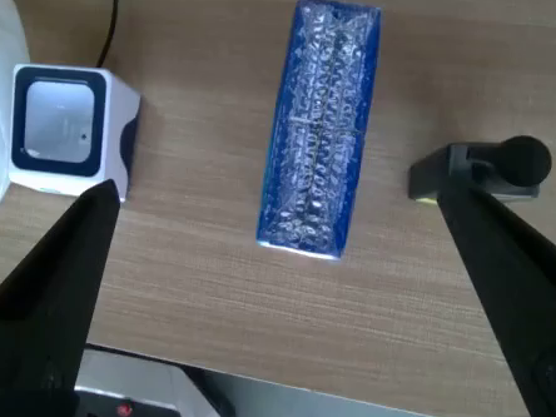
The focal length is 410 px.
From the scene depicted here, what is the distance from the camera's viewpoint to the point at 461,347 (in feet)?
1.240

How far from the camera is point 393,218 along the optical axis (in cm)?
38.8

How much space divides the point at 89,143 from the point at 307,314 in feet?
0.811

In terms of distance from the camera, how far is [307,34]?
248mm

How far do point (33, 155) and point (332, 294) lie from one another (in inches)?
11.57

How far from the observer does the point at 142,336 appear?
15.20 inches

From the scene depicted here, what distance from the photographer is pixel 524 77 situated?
397mm

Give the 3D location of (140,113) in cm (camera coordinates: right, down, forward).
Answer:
(-13.7, -9.5, 40.0)

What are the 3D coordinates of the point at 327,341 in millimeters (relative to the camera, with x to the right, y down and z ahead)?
(44, 122, 380)

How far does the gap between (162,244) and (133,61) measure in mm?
187

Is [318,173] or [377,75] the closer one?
[318,173]

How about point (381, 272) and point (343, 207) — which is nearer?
point (343, 207)

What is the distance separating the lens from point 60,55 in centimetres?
40.8

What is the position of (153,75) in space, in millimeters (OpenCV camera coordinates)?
(-126, -134, 404)

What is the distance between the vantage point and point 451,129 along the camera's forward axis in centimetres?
39.4

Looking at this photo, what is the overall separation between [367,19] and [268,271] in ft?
0.748

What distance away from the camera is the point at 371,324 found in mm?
381

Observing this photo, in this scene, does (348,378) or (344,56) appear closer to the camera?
(344,56)

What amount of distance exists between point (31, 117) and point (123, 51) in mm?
119

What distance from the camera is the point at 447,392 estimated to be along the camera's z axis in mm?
373

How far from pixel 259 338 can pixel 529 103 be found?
0.329 meters
